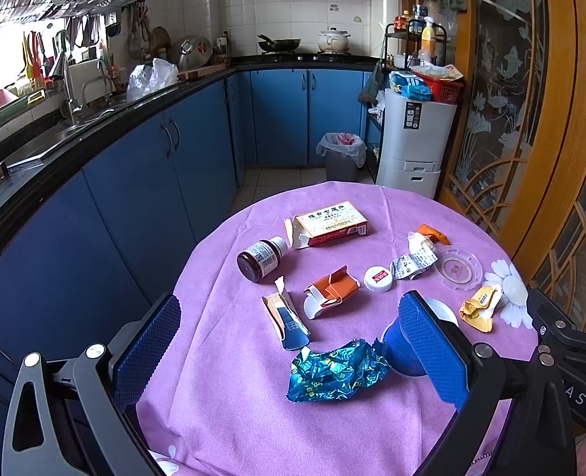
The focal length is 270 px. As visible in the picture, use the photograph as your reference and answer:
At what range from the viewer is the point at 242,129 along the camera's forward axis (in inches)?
65.52

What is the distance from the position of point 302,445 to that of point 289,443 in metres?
0.012

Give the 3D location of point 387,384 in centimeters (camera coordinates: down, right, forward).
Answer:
(15.8, 10.1, 23.9)

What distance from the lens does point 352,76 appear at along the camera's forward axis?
1439 millimetres

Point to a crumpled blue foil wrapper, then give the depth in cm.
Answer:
(335, 370), 23.5 cm

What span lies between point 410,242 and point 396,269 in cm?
6.4

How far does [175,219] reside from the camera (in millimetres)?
775

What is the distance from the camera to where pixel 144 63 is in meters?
1.060

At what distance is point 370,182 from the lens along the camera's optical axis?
1671 millimetres

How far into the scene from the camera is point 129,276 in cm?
52.3

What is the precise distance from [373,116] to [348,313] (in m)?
1.456

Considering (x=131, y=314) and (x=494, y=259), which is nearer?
(x=494, y=259)

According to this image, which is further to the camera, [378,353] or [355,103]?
[355,103]

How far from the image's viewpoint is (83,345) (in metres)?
0.344

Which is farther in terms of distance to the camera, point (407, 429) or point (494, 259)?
point (494, 259)

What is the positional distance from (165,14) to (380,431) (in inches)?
85.93

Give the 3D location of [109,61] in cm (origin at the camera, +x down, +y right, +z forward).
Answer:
(-78.8, -83.8, 77.5)

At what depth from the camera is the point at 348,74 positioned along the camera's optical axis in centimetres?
143.0
